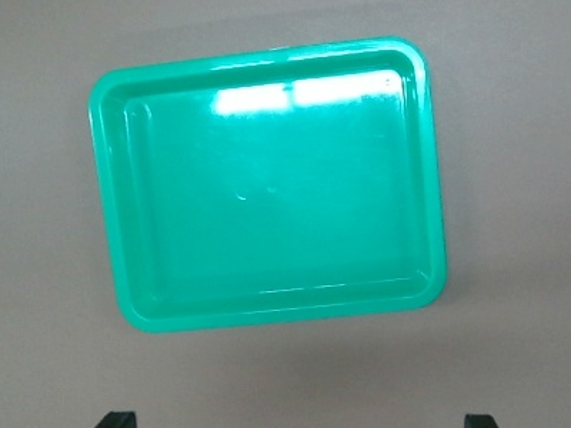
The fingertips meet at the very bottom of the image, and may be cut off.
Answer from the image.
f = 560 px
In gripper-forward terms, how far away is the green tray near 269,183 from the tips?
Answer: About 41.0 cm
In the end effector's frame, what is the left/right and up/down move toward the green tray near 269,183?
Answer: Left by 6.0 cm, up by 6.1 cm
